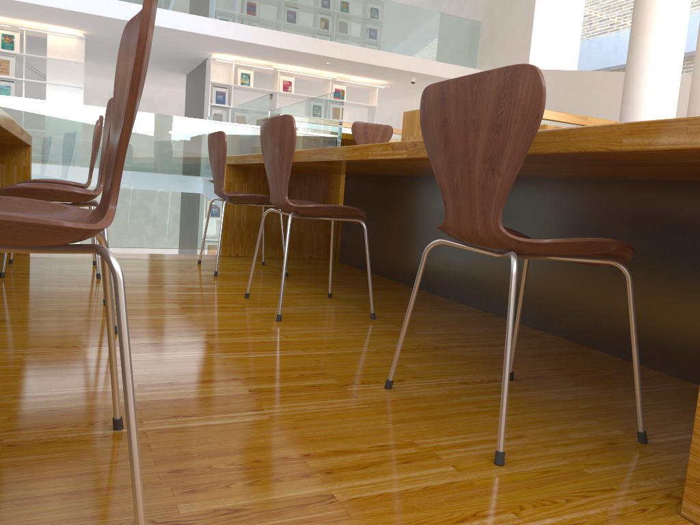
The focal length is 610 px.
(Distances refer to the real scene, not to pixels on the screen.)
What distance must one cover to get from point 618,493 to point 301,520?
527 mm

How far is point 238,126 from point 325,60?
5659 mm

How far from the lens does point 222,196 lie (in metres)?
3.04

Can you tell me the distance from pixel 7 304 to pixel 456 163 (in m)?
1.58

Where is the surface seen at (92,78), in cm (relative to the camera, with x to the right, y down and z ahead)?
(-518, -370, 1221)

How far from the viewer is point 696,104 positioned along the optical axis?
200cm

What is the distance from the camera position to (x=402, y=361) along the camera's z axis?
1667mm

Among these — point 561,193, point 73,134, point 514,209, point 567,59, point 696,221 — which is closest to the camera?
point 696,221

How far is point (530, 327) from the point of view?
7.46 ft

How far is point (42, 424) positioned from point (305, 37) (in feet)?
26.7

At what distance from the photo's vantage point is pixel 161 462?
97 cm

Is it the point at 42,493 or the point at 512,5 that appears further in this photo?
the point at 512,5

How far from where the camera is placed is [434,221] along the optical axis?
2884 mm

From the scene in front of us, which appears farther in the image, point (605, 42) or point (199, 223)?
point (605, 42)

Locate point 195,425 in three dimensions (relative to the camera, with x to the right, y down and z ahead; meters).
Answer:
(-0.29, 0.30, 1.13)

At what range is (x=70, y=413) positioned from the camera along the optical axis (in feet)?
3.74

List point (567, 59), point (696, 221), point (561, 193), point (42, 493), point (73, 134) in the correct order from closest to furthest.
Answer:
point (42, 493), point (696, 221), point (561, 193), point (73, 134), point (567, 59)

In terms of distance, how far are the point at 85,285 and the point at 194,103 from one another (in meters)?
8.54

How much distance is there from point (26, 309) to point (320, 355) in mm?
999

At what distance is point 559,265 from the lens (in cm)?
215

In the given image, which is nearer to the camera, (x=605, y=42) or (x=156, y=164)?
(x=156, y=164)

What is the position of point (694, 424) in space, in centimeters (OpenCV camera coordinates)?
(52, 24, 91)

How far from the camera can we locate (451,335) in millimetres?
2041
